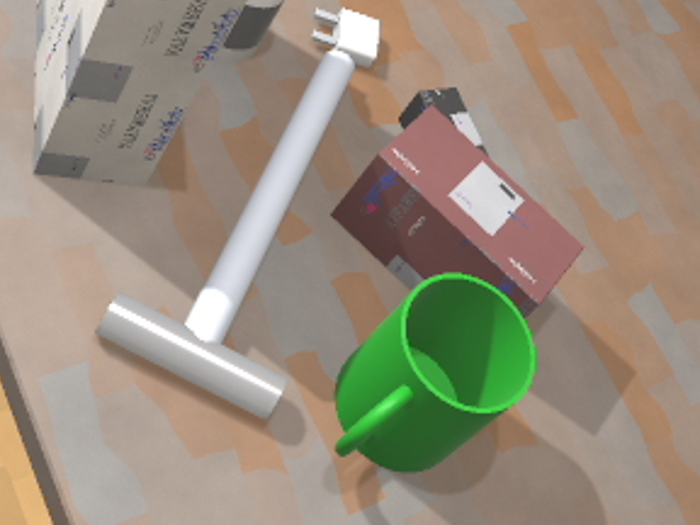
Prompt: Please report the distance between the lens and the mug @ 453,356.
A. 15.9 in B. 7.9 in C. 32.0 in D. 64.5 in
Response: C.

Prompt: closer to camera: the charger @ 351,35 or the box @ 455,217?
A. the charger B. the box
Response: B.

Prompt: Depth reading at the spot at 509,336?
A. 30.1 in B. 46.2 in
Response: A.

